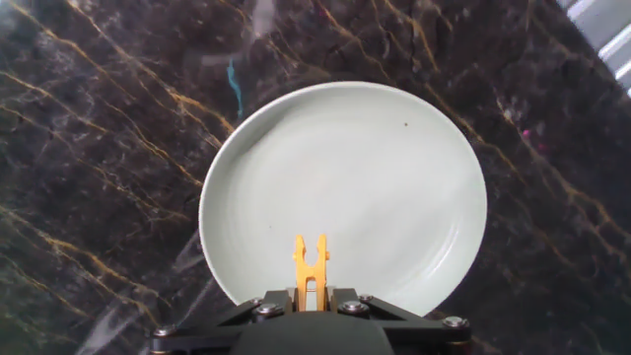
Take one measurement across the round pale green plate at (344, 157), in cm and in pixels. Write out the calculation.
True size ≈ 19.1 cm
Edge pixels: (204, 186), (488, 204)
Size in pixels = √((488 - 204)² + (204 - 186)²) = 285 px
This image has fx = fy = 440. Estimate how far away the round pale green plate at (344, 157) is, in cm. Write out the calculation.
Depth = focal length · true size / size in pixels = 440 · 19.1 / 285 = 29.5 cm
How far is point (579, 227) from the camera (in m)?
0.351
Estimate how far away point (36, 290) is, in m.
0.342
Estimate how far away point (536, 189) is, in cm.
33.7
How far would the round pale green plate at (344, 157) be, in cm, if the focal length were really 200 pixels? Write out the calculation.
Depth = focal length · true size / size in pixels = 200 · 19.1 / 285 = 13.4 cm
